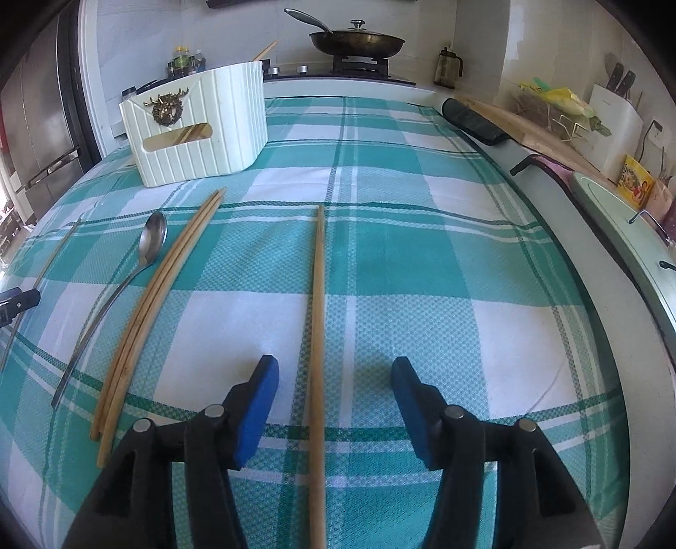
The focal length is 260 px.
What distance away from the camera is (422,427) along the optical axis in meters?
0.070

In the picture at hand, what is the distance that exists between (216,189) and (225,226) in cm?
7.3

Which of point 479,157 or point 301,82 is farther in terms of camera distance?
point 301,82

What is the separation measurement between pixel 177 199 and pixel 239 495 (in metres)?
0.261

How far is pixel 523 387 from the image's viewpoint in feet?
0.366

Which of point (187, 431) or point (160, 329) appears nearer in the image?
point (187, 431)

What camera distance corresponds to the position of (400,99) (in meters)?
0.506

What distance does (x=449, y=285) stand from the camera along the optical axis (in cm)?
15.7

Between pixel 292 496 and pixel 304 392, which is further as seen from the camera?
pixel 304 392

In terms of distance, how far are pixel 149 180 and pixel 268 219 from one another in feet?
0.644

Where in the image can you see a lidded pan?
(357, 42)

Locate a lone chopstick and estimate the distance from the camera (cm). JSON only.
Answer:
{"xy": [317, 316], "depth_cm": 14.0}

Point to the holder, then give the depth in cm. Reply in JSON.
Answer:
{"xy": [203, 131], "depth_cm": 20.4}

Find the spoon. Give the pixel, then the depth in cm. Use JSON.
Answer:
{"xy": [143, 254], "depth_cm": 16.2}

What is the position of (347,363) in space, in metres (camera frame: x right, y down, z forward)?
(0.007, 0.036, 0.126)

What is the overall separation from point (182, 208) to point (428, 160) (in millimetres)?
286

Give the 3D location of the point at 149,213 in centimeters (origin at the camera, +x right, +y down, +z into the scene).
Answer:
(-18.9, -8.0, 20.9)

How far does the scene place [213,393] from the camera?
11.2 cm

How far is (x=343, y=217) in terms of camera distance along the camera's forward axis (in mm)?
198

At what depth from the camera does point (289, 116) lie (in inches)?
15.89

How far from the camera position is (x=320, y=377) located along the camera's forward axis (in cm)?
11.9
